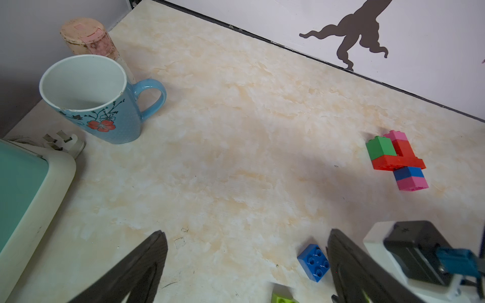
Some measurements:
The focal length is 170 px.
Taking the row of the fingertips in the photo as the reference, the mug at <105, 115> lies above it.
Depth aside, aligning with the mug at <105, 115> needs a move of 159mm to the left and 29mm up.
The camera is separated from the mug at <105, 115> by 194mm.
